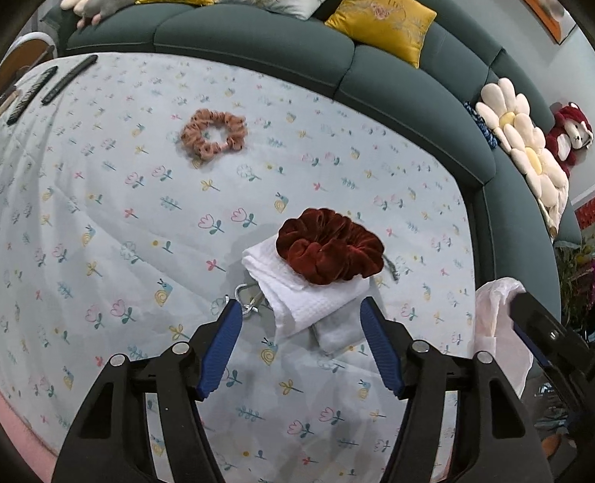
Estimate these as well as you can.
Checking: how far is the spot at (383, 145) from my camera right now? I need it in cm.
32.2cm from the camera.
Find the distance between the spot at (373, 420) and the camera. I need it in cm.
Its depth is about 17.0cm.
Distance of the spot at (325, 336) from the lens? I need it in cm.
Roughly 19.0cm from the viewpoint.
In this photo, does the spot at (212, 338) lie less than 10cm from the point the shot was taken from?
yes
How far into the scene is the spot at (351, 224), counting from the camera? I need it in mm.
194mm.
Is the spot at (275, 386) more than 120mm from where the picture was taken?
yes
